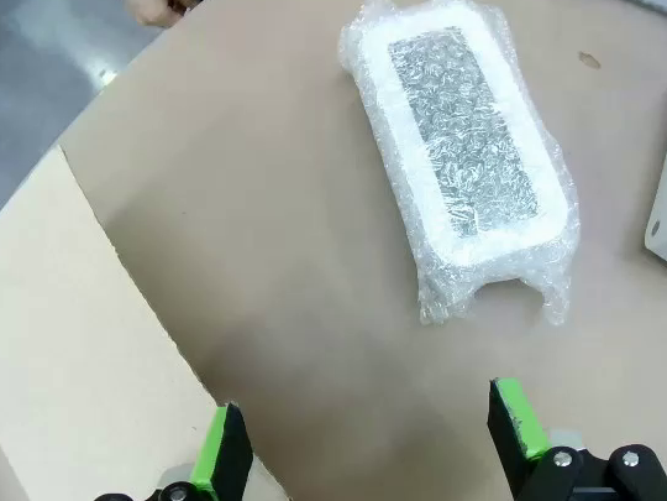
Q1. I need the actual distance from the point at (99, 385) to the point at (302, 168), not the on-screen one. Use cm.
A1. 16.9cm

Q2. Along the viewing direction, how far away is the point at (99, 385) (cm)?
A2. 15.6cm

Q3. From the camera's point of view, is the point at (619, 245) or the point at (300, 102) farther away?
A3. the point at (300, 102)

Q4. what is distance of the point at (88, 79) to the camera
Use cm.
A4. 150.4cm

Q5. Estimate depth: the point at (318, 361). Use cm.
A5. 24.7cm

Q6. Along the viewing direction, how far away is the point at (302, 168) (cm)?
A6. 26.8cm

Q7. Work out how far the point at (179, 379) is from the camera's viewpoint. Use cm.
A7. 14.8cm

